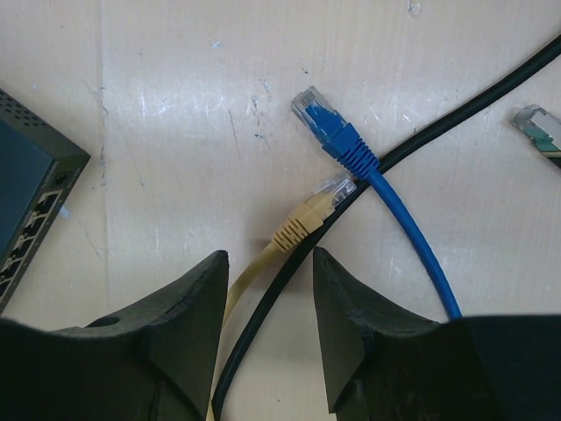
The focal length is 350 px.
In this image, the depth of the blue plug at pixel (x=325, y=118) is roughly 0.14m.
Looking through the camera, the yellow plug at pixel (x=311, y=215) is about 0.15m away.
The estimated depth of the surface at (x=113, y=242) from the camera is 0.18m.
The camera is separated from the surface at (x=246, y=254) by 0.17m.
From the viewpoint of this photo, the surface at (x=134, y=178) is 0.17m away.
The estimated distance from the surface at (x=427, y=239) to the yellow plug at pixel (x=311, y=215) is 0.06m.
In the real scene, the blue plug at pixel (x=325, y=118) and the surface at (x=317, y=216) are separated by 0.04m, point to point.
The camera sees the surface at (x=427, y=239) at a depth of 0.16m.
